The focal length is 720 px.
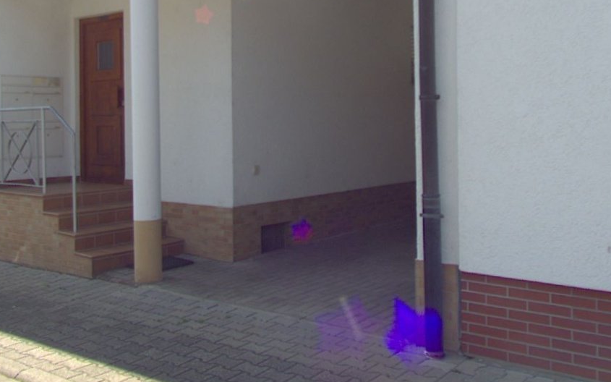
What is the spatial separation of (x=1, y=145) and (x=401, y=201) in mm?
5283

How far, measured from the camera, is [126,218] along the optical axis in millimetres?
7828

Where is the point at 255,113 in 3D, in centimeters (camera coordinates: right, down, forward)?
(-53, -79, 752)

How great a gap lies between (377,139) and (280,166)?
209 centimetres

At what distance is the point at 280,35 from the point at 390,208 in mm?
3113

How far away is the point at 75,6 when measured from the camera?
865cm

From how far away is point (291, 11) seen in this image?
7976mm

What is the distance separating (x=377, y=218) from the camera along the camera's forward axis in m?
9.69

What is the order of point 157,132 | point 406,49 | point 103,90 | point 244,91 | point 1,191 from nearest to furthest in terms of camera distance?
point 157,132 → point 244,91 → point 1,191 → point 103,90 → point 406,49

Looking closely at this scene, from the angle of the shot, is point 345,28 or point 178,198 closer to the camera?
point 178,198

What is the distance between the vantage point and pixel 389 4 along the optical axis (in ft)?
31.8

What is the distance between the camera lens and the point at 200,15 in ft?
24.3

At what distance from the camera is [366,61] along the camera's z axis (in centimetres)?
926

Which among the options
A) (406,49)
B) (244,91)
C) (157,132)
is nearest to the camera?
(157,132)

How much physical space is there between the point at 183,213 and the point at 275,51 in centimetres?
197

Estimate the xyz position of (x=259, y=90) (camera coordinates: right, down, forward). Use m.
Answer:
(-0.49, -1.03, 7.56)

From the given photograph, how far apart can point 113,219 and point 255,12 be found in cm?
263

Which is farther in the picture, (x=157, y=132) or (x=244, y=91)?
(x=244, y=91)

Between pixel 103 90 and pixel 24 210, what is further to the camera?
pixel 103 90

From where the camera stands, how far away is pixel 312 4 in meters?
8.28

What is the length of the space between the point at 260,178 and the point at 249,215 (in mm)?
404

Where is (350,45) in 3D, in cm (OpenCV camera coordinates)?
(56, -176, 898)

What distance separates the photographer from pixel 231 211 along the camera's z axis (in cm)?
736
